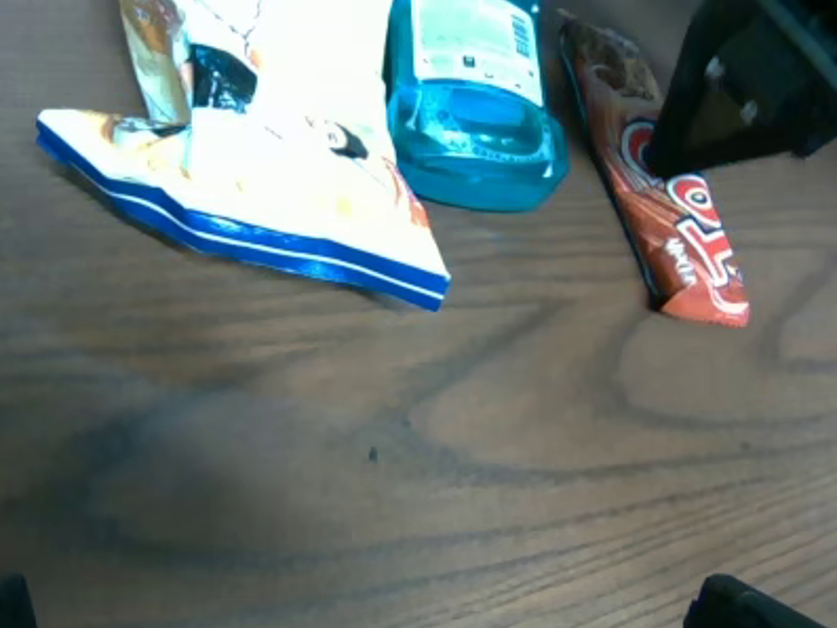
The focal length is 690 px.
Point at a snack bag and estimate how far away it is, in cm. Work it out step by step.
Position in the image: (256, 171)
Edges: (47, 150), (393, 150)
Span in the image = 393 - 47 = 346 px
Actual span ≈ 11.7 cm
Distance = focal length * actual span / span in the image = 690 * 11.7 / 346 = 23.3 cm
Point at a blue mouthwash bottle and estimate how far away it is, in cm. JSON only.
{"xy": [481, 146], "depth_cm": 26.5}
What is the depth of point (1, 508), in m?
0.197
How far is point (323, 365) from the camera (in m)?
0.245
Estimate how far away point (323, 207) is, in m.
0.229
